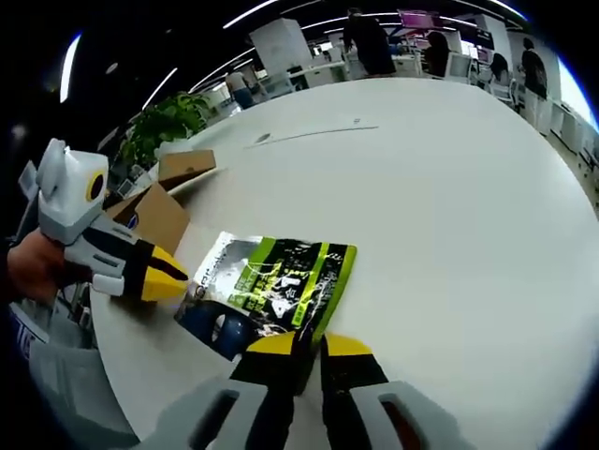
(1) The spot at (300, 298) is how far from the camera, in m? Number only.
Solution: 0.143
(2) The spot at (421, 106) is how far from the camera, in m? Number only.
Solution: 0.301
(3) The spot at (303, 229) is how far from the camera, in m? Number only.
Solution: 0.189
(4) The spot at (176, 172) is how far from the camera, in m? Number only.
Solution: 0.253
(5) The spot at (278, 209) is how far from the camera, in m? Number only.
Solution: 0.220
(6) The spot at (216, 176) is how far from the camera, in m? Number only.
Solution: 0.359
